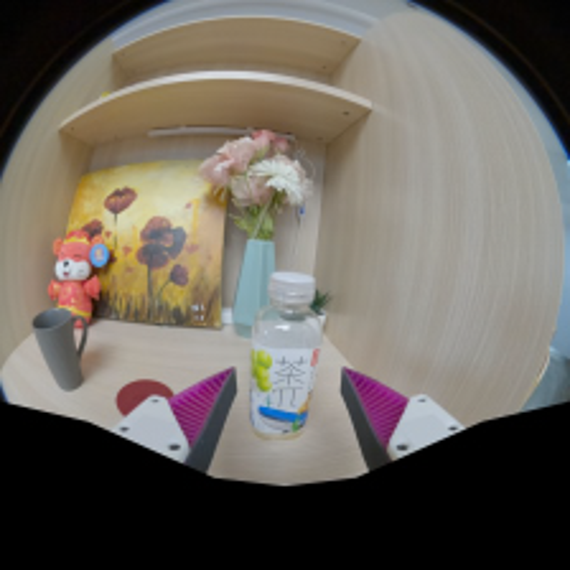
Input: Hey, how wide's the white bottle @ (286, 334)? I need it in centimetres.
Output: Approx. 5.4 cm.
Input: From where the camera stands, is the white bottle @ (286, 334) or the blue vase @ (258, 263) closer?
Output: The white bottle.
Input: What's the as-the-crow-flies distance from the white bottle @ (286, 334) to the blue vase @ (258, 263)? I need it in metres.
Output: Approx. 0.259 m.
